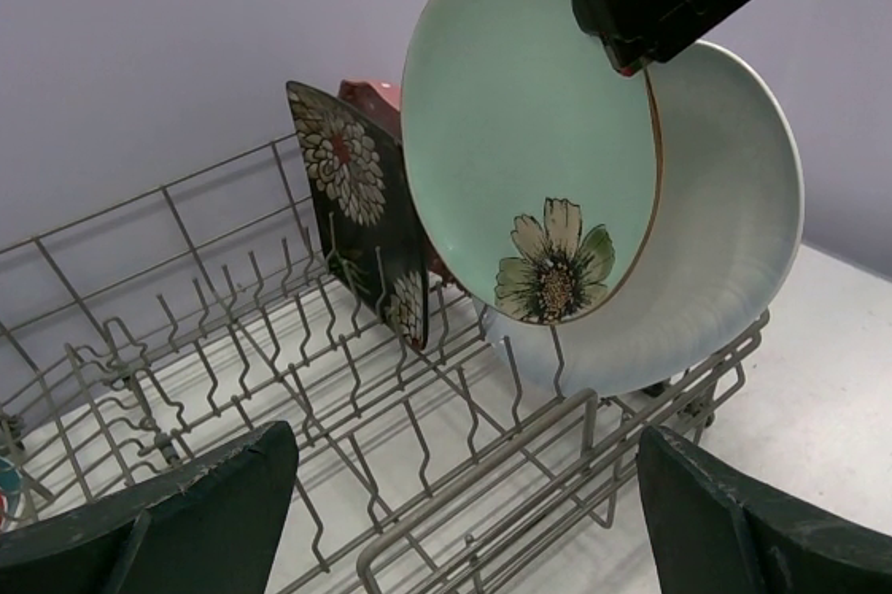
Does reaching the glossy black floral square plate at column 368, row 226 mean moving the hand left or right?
Left.

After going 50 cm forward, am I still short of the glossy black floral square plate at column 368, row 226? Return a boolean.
False

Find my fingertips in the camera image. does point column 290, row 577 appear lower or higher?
Lower.

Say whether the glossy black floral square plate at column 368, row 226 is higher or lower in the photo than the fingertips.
Higher.

